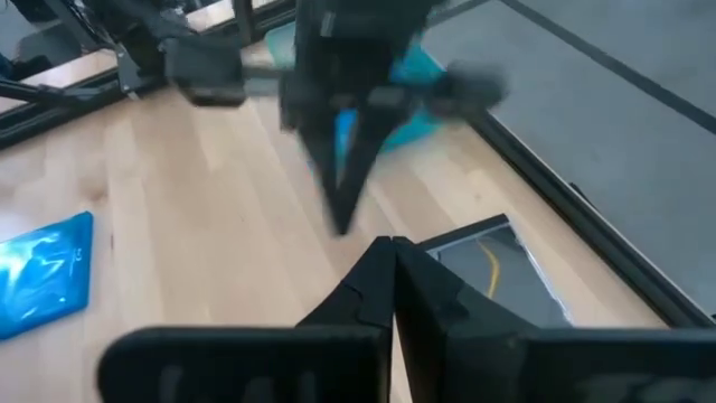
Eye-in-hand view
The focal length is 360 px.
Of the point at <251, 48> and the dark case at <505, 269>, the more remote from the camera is the point at <251, 48>.
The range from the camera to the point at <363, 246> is 40.3 cm.
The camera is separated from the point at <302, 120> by 20.5 cm.
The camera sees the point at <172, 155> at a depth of 53.1 cm.
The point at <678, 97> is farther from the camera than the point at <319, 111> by 135.0 cm.
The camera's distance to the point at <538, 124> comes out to 159.4 cm.
